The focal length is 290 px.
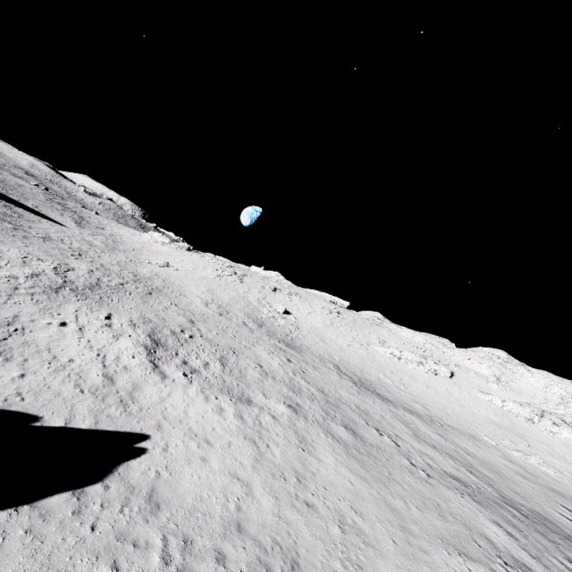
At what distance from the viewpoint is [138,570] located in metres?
6.29

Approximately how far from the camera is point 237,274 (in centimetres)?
5666

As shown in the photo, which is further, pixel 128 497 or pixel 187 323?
pixel 187 323

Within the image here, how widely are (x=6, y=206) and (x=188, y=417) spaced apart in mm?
45175

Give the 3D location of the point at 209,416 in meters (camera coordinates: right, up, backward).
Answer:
(-3.77, -6.46, -14.10)

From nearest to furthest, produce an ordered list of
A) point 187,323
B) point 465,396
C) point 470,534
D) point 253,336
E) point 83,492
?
point 83,492
point 470,534
point 187,323
point 253,336
point 465,396

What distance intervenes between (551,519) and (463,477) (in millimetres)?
5665

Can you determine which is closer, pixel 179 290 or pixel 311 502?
pixel 311 502

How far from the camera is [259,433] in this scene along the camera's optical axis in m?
14.2

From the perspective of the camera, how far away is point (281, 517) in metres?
9.38

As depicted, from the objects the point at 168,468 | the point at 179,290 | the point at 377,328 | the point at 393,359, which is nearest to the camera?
the point at 168,468

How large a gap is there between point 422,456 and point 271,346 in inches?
669

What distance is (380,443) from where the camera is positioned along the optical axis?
1789 cm

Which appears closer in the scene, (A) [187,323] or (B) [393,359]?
(A) [187,323]

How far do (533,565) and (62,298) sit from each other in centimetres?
2853

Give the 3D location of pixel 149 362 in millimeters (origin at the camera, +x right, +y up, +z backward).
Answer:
(-8116, -4551, -17031)

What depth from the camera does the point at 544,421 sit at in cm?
3769

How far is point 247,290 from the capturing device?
2041 inches

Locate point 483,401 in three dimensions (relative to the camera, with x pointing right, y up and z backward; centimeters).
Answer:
(2857, -1671, -4128)

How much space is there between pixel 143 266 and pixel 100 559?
42659mm

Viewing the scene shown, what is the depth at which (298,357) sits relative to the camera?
31750 mm

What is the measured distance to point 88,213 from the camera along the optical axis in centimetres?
7262

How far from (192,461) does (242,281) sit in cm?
4569
